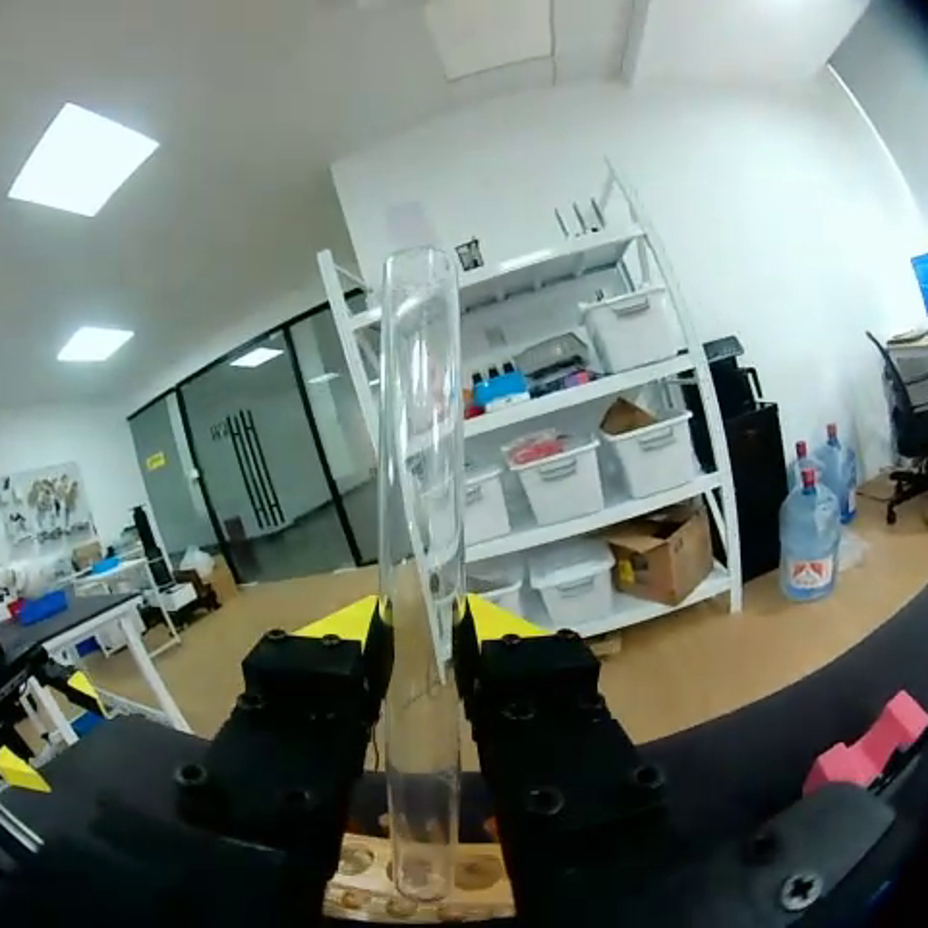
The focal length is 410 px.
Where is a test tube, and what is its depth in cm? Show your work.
Location: (420, 544)
Opposite edges: (382, 574), (463, 573)
Size in the image = sqrt((463 - 382)^2 + (574 - 573)^2) = 81 px
Real size: about 1.9 cm
Depth = focal length * real size / size in the image = 410 * 1.9 / 81 = 9.6 cm
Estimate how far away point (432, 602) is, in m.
0.092
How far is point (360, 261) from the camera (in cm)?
179.6
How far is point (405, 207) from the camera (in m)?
1.724
